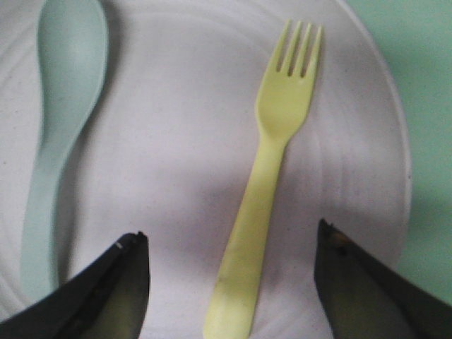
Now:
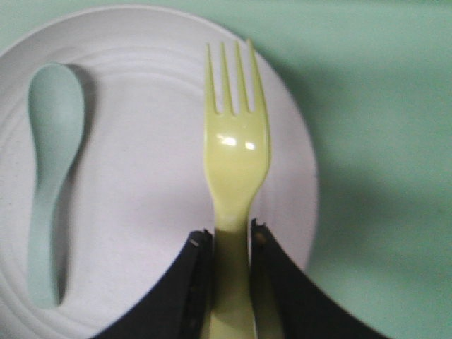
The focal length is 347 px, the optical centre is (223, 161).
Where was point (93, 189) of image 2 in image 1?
[112, 156]
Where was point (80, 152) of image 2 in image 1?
[98, 107]
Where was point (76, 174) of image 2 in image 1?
[92, 135]
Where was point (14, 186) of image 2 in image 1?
[10, 142]
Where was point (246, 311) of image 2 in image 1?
moved
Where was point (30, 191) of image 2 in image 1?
[30, 149]
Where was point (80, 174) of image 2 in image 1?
[97, 135]
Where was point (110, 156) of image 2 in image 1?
[137, 117]
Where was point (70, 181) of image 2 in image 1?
[83, 143]
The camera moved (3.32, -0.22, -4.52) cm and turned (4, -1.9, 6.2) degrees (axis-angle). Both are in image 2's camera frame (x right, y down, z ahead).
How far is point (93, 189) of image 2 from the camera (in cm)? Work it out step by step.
Match in image 1: (112, 156)
Lens distortion: small
With the camera's turn undone = (112, 156) rotated by (-4, 1.9, -6.2) degrees = (126, 191)
Parallax in x = 126 - 93 = 33 px
Pixels from centre = 126 - 223 = -97 px
Depth = (focal length * move right - pixels from centre * move ahead) / parallax = (347 * 3.32 - (-97) * (-4.52)) / 33 = (1152.04 - 438.44) / 33 = 713.6 / 33 = 21.6 cm
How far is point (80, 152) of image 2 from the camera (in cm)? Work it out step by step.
Match in image 1: (98, 107)
Lens distortion: small
With the camera's turn undone = (98, 107) rotated by (-4, 1.9, -6.2) degrees = (108, 145)
Parallax in x = 108 - 80 = 28 px
Pixels from centre = 108 - 223 = -115 px
Depth = (focal length * move right - pixels from centre * move ahead) / parallax = (347 * 3.32 - (-115) * (-4.52)) / 28 = (1152.04 - 519.8) / 28 = 632.24 / 28 = 22.6 cm
